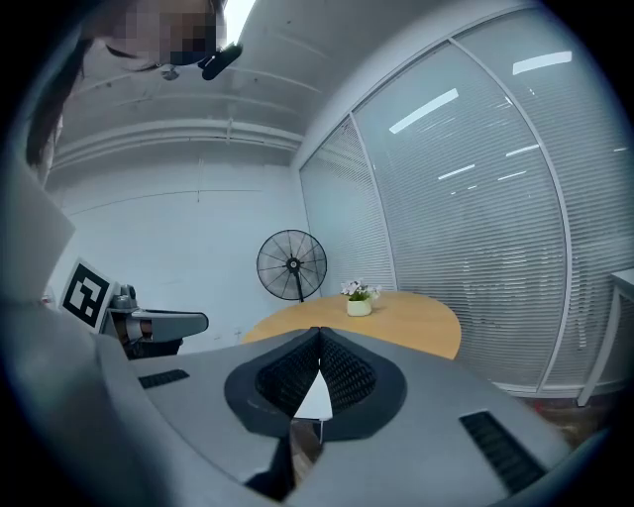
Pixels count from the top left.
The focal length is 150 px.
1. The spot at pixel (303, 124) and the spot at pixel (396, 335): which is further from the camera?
the spot at pixel (303, 124)
